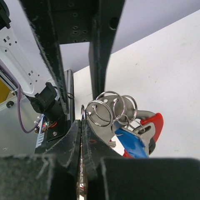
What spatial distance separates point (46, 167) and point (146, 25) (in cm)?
83.0

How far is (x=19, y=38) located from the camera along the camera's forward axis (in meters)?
0.72

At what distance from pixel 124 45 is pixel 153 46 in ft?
0.54

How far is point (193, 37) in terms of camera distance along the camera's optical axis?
24.16 inches

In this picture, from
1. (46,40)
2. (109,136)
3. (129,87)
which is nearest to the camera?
(46,40)

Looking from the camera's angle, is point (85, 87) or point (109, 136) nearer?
point (109, 136)

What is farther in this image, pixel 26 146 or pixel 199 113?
pixel 26 146

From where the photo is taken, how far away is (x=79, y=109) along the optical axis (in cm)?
61.5

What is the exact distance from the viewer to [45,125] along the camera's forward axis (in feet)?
2.03

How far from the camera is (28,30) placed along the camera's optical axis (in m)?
0.71

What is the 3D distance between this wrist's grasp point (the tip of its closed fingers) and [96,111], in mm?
16

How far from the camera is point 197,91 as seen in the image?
0.46m

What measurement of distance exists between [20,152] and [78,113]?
0.778 feet

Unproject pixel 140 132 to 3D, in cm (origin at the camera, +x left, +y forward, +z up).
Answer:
(-3.7, 17.2, -3.1)

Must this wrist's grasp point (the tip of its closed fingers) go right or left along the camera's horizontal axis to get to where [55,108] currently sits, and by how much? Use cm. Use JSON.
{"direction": "left", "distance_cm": 13.6}

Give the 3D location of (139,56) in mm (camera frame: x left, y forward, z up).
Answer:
(-143, 674, 158)

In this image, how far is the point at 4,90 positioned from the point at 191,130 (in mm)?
3097

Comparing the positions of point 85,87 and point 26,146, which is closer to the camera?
point 26,146

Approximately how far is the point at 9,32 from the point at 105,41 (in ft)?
1.22

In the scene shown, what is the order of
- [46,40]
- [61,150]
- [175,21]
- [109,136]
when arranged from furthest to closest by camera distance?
[175,21] → [109,136] → [46,40] → [61,150]

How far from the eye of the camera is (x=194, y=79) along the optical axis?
48.9 centimetres

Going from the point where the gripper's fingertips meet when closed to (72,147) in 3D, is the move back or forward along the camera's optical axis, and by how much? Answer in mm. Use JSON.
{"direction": "back", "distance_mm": 62}

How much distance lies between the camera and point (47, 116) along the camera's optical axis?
0.60 metres

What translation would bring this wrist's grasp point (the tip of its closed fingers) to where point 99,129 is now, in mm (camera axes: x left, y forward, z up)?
(-15, 10, -7)

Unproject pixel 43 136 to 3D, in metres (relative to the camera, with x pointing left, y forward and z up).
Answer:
(0.189, 0.585, -0.123)

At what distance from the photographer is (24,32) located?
0.71m

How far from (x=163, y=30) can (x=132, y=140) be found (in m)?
0.68
